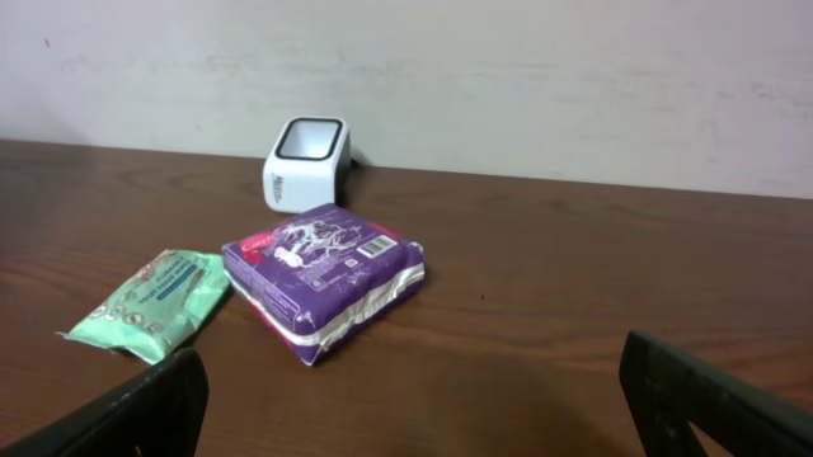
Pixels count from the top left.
Operator: Which direction should the purple pack be nudged, left or right, to bring it sideways toward the mint-green packet at x=156, y=309 in the picture?
(A) right
(B) left
Robot: (B)
Operator: Does nudging the mint-green packet at x=156, y=309 on its right side, as the camera sees it, move it farther or closer, relative to the white barcode scanner?
(A) farther
(B) closer
Robot: (A)
Operator: Which side of the purple pack is its near side to the gripper, left or right, as the camera sees it?
(A) left
(B) right
Robot: (B)
